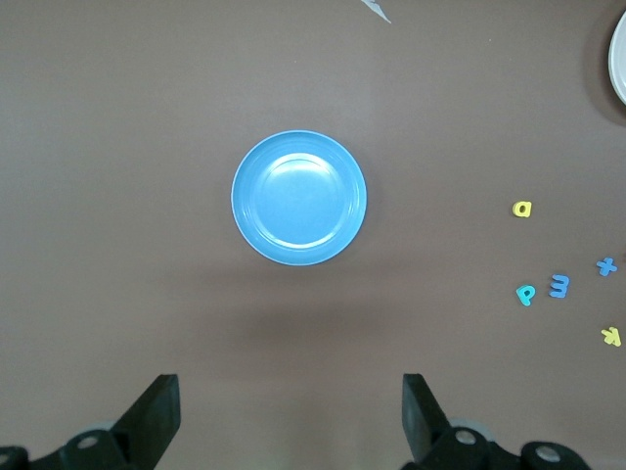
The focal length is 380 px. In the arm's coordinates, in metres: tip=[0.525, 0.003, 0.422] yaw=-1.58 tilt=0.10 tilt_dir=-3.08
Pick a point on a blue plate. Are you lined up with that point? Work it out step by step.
Blue plate: pixel (298, 198)
Spot straight below the gripper: (307, 228)
Error right in the picture ≈ -0.011 m
Error up in the picture ≈ 0.046 m
Picture right, in the arm's axes = (cos(yaw), sin(yaw)) = (cos(-1.58), sin(-1.58)) = (-0.009, -1.000)
Picture up, in the arm's axes = (-sin(yaw), cos(yaw)) = (1.000, -0.009)
Move = error right · picture right + error up · picture up = -0.011 · (-0.009, -1.000) + 0.046 · (1.000, -0.009) = (0.046, 0.011) m
New position = tip + move = (0.525, 0.003) + (0.046, 0.011) = (0.571, 0.014) m
Distance to move = √(0.046² + 0.011²) = 0.047 m
Lined up (within 0.02 m)? 0.047 ≥ 0.02, so no
